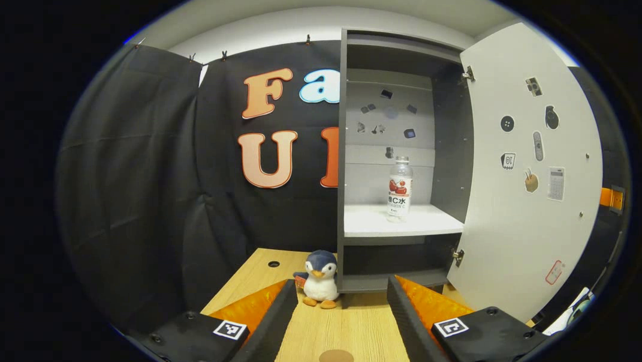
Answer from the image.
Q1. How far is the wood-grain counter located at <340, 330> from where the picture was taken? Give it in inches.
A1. 16 in.

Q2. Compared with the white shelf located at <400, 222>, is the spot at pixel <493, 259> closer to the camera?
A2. Yes.

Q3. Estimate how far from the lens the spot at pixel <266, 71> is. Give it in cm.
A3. 89 cm.

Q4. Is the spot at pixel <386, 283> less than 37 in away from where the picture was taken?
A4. Yes.

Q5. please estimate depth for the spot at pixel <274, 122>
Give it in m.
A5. 0.91 m.

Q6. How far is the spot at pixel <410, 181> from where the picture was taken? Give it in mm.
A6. 477 mm.

